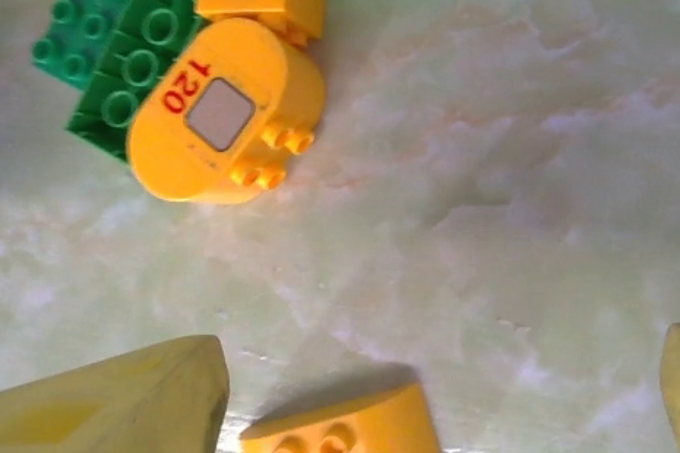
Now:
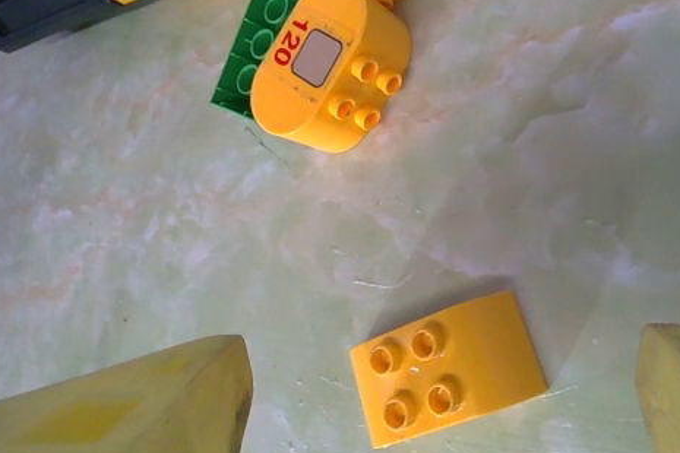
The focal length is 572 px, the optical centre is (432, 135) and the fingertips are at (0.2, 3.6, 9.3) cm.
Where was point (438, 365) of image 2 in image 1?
out of view
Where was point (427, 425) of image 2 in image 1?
out of view
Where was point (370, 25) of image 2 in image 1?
[289, 88]
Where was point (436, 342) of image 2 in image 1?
[346, 449]
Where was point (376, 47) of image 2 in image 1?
[292, 108]
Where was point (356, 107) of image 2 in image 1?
[262, 172]
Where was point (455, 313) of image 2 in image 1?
[366, 416]
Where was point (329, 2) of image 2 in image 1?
[239, 48]
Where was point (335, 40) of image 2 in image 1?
[245, 98]
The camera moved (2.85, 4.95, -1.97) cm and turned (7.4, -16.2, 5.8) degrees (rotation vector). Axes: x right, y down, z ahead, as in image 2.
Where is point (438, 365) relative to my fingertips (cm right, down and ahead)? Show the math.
Match in image 1: out of view, so can't triangulate
Depth ≈ 17.0 cm
Right of the camera = (x - centre x) · depth / focal length = (438 - 432) · 17.0 / 572 = 0.2 cm
Down from the camera = (y - centre y) · depth / focal length = (365 - 135) · 17.0 / 572 = 6.8 cm
Offset = (right, down, depth) - fingertips = (0.2, 6.8, 17.0) - (0.2, 3.6, 9.3) = (0.0, 3.2, 7.7) cm
Would the fingertips close on that exact spot? no
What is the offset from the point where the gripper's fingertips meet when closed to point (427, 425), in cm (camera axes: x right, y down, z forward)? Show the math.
Match in image 1: out of view, so can't triangulate
Depth ≈ 16.8 cm
Right of the camera = (x - centre x) · depth / focal length = (427 - 432) · 16.8 / 572 = -0.1 cm
Down from the camera = (y - centre y) · depth / focal length = (425 - 135) · 16.8 / 572 = 8.5 cm
Offset = (right, down, depth) - fingertips = (-0.1, 8.5, 16.8) - (0.2, 3.6, 9.3) = (-0.3, 4.9, 7.5) cm
Would the fingertips close on that exact spot? no
